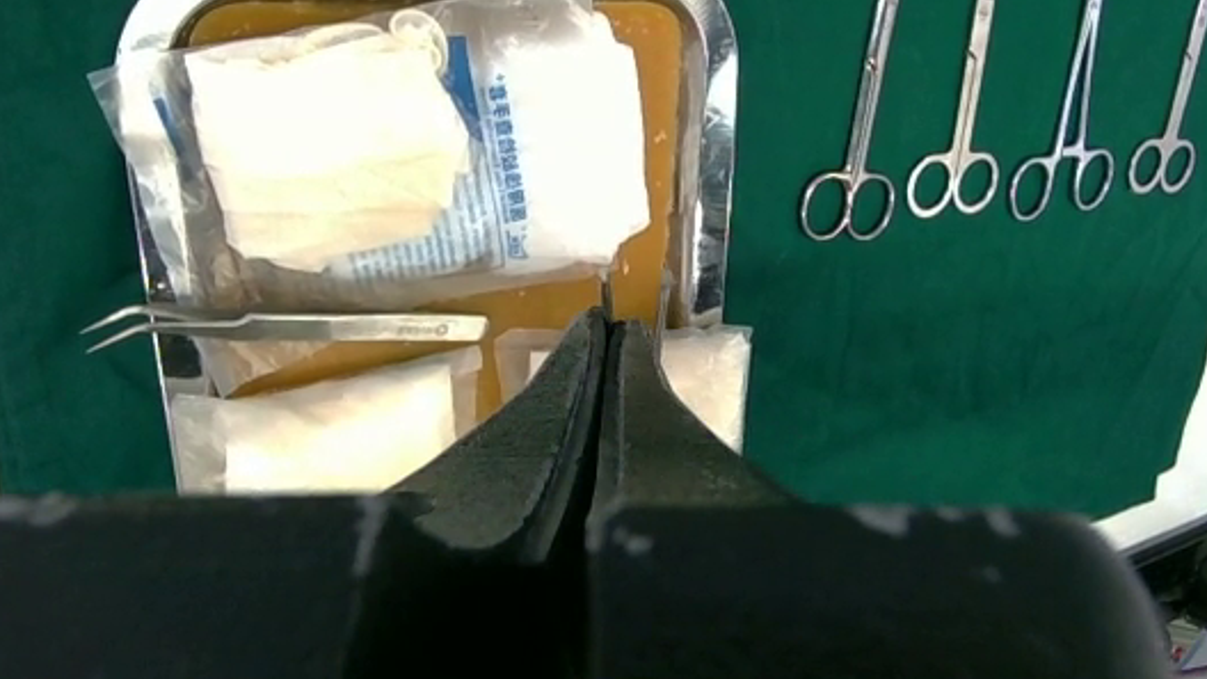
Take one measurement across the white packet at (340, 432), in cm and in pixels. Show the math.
True span ≈ 9.1 cm
Opposite edges: (176, 460), (469, 411)
Span in the image = √((469 - 176)² + (460 - 411)²) = 297 px
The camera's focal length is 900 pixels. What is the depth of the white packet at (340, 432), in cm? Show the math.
Distance from the camera = focal length · true span / span in the image = 900 · 9.1 / 297 = 27.6 cm
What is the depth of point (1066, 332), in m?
0.470
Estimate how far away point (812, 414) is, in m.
0.400
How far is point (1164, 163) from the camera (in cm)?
46.7
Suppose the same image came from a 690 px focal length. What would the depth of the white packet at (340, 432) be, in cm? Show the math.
Distance from the camera = focal length · true span / span in the image = 690 · 9.1 / 297 = 21.1 cm
